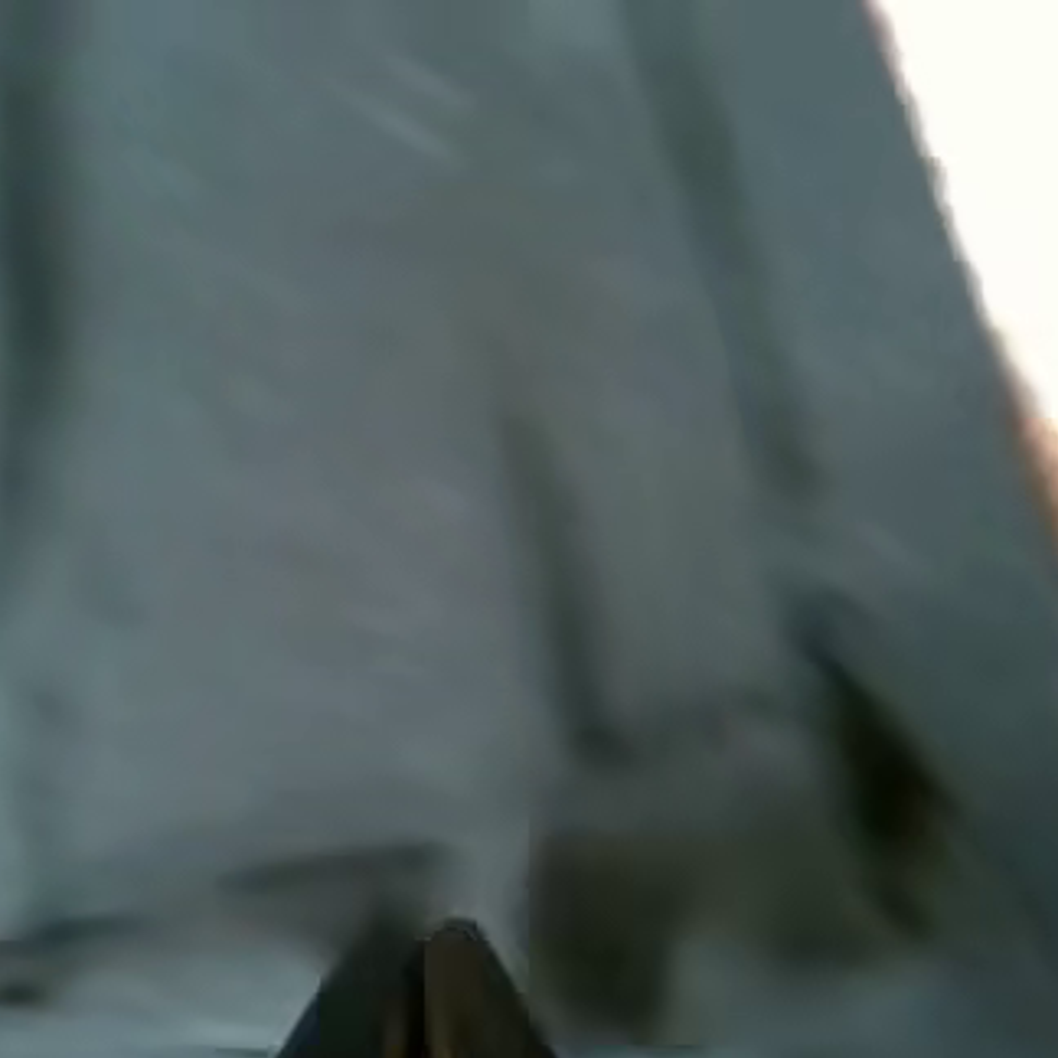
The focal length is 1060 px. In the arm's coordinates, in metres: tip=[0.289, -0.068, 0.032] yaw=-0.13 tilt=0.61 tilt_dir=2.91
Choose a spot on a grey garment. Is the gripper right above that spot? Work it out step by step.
Grey garment: at (328, 426)
Spot straight below the gripper: (614, 775)
Error right in the image ≈ -0.045 m
Error up in the image ≈ 0.035 m
Image right, in the arm's axes = (cos(yaw), sin(yaw)) = (cos(-0.13), sin(-0.13)) = (0.992, -0.130)
Image up, in the arm's axes = (-sin(yaw), cos(yaw)) = (0.130, 0.992)
Move = error right × image right + error up × image up = -0.045 × (0.992, -0.130) + 0.035 × (0.130, 0.992) = (-0.040, 0.041) m
New position = tip + move = (0.289, -0.068) + (-0.040, 0.041) = (0.249, -0.027) m
Length of the move = √((-0.040)² + 0.041²) = 0.057 m
Lined up (within 0.02 m)? 0.057 ≥ 0.02, so no
